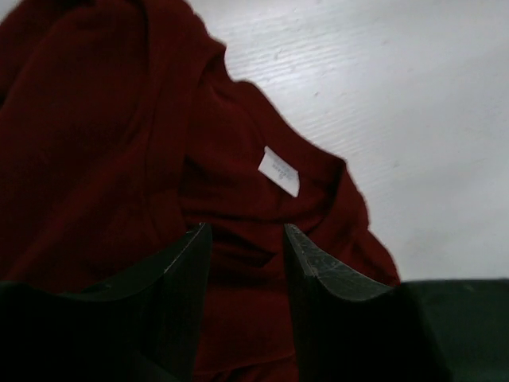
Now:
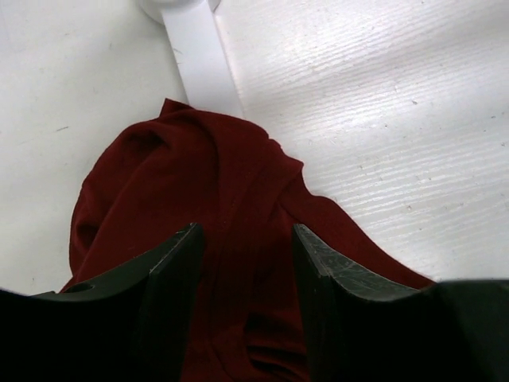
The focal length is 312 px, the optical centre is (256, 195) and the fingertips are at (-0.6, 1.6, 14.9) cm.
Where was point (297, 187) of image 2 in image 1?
[220, 69]
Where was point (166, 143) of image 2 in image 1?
[89, 2]
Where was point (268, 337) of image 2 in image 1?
[206, 201]
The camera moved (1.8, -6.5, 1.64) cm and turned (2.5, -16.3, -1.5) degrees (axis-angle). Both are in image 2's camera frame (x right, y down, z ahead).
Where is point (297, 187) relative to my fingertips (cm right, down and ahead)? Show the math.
Match in image 1: (220, 69)
Lens distortion: small
Corrected for the turn = (220, 69) rotated by (-2.5, 16.3, 1.5) degrees = (312, 84)
Shift in y = 84 - 187 = -103 px
Pixels from centre = 84 - 195 = -111 px
Depth = (focal length * move down - pixels from centre * move ahead) / shift = (312 * (-6.5) - (-111) * 1.64) / (-103) = (-2028 - (-182.04)) / (-103) = -1845.96 / (-103) = 17.9 cm
Right of the camera = (x - centre x) * depth / focal length = (297 - 256) * 17.9 / 312 = 2.4 cm
Down from the camera = (y - centre y) * depth / focal length = (187 - 195) * 17.9 / 312 = -0.5 cm
From the fingertips = (right, down, depth) - fingertips = (2.4, -0.5, 17.9) - (-0.6, 1.6, 14.9) = (3.0, -2.1, 3.0) cm
Between the fingers? no
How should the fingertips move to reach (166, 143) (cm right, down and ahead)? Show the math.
Match in image 1: (89, 2)
Lens distortion: small
Corrected for the turn = (89, 2) rotated by (-2.5, 16.3, 1.5) degrees = (197, 35)
Shift in y = 35 - 143 = -108 px
Pixels from centre = 35 - 195 = -160 px
Depth = (focal length * move down - pixels from centre * move ahead) / shift = (312 * (-6.5) - (-160) * 1.64) / (-108) = (-2028 - (-262.4)) / (-108) = -1765.6 / (-108) = 16.3 cm
Right of the camera = (x - centre x) * depth / focal length = (166 - 256) * 16.3 / 312 = -4.7 cm
Down from the camera = (y - centre y) * depth / focal length = (143 - 195) * 16.3 / 312 = -2.7 cm
From the fingertips = (right, down, depth) - fingertips = (-4.7, -2.7, 16.3) - (-0.6, 1.6, 14.9) = (-4.1, -4.3, 1.4) cm
Between the fingers? no
